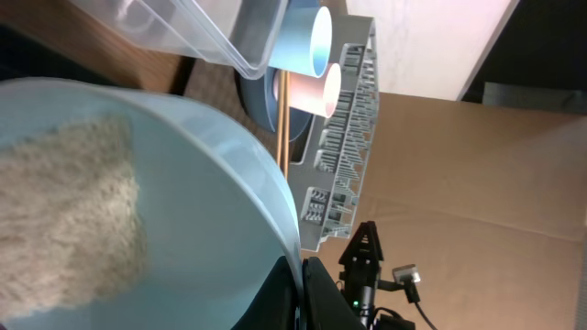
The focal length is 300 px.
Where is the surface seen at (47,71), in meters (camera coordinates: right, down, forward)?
(-0.143, -0.054, 0.169)

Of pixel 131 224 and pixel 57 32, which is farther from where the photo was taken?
pixel 57 32

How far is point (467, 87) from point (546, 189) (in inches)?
17.04

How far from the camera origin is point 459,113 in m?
1.119

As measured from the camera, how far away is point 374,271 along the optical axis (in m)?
0.483

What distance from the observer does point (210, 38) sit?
0.151m

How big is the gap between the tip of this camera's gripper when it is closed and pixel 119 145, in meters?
0.090

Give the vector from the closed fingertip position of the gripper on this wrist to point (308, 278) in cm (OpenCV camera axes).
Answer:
(0.4, -0.5, -2.0)

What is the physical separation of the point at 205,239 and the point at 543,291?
3.992 feet

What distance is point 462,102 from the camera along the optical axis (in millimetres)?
1125

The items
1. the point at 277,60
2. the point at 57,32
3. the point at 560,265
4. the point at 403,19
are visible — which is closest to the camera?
the point at 57,32

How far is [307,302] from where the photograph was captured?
6.8 centimetres

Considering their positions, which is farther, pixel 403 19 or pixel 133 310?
pixel 403 19

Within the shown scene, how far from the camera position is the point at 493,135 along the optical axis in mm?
1073

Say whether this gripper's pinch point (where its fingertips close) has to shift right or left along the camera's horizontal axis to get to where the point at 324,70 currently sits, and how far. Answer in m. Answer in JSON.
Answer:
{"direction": "right", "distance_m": 0.036}

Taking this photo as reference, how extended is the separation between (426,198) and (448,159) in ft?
0.558

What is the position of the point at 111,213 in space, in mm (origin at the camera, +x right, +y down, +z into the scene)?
(-88, 23, 141)

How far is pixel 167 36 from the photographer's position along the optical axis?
0.574 feet

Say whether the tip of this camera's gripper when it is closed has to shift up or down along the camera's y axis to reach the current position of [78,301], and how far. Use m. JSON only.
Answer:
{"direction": "down", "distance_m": 0.027}

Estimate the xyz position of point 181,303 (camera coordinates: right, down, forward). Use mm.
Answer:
(-57, 69, 148)

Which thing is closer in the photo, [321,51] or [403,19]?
[321,51]

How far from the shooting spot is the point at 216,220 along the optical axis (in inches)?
5.49

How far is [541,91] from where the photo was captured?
103.9cm

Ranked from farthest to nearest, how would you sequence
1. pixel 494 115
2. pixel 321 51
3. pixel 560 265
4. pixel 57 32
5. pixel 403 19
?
pixel 494 115 > pixel 560 265 > pixel 403 19 > pixel 321 51 > pixel 57 32

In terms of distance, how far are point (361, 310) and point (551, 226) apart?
87.6 centimetres

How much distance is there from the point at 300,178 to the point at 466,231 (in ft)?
2.610

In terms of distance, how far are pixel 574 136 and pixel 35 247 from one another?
1.383 meters
